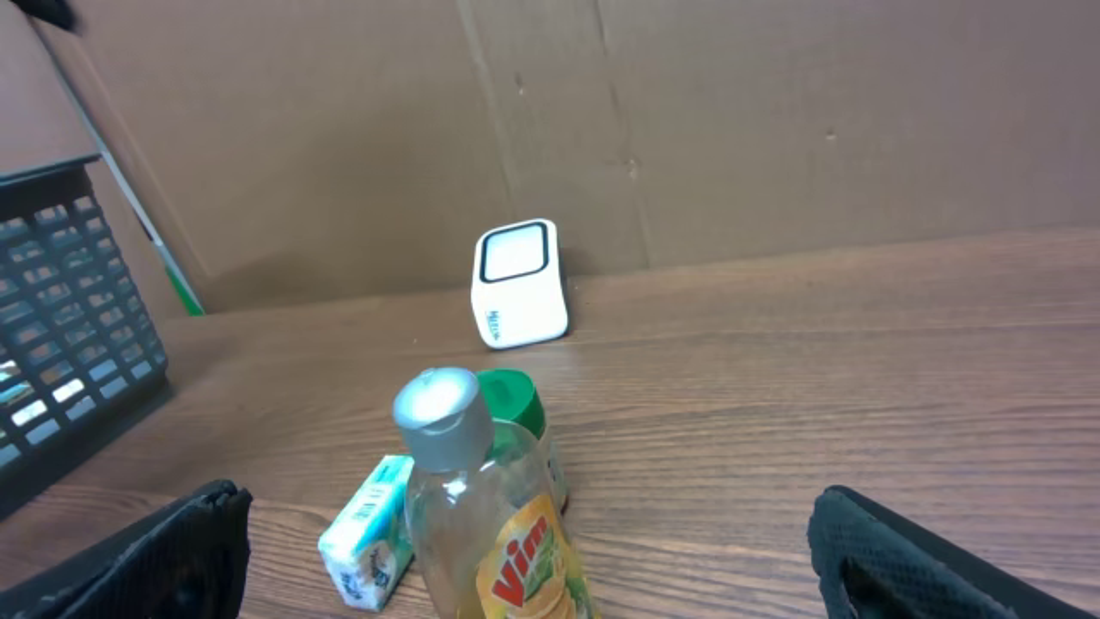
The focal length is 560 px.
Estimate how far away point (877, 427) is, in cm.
33.9
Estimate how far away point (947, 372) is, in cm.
36.4
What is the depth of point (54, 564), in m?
0.430
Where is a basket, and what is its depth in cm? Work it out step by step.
Location: (81, 351)
Endpoints: (83, 169), (83, 458)
Span in pixels = 458 - 169 = 289 px
Physical span ≈ 30.4 cm
Depth = focal length · physical span / span in pixels = 560 · 30.4 / 289 = 58.9 cm
